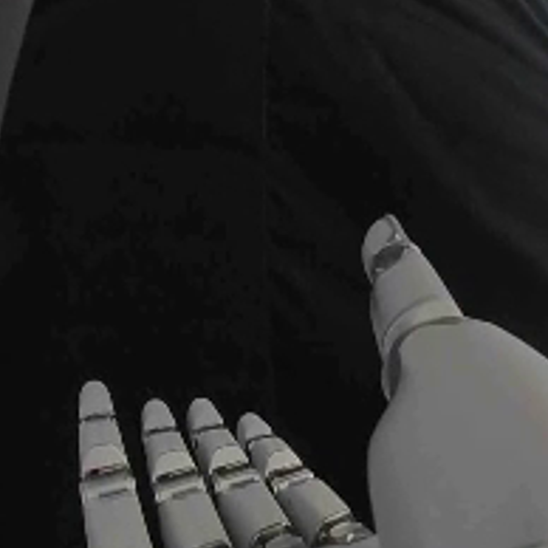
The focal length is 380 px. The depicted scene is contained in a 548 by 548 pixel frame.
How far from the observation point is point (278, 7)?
0.66 m

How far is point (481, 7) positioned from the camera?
85.5cm

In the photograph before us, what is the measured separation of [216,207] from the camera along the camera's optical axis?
0.55m

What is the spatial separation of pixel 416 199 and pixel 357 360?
0.870 feet

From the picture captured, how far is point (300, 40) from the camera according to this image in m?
0.65

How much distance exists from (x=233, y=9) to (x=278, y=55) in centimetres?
10.8

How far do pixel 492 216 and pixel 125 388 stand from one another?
705 millimetres

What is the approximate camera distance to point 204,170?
557 mm

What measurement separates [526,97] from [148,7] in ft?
2.97

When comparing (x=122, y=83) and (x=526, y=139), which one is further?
(x=526, y=139)

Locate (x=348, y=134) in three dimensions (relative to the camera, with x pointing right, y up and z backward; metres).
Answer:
(0.123, 0.195, -0.634)

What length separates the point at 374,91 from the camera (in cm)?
67.0

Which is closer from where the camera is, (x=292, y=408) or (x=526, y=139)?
(x=292, y=408)

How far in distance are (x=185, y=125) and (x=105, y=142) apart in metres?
0.12

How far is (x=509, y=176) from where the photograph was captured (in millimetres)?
730

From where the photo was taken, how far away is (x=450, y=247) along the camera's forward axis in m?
0.64

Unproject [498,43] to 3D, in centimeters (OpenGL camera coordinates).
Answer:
(56.9, 51.9, -83.7)

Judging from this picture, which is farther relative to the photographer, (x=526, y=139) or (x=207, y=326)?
(x=526, y=139)

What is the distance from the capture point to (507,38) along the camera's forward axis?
0.86 meters

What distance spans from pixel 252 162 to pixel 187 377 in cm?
26.7

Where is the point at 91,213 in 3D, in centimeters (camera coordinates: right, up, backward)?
(-25.3, 6.9, -50.7)
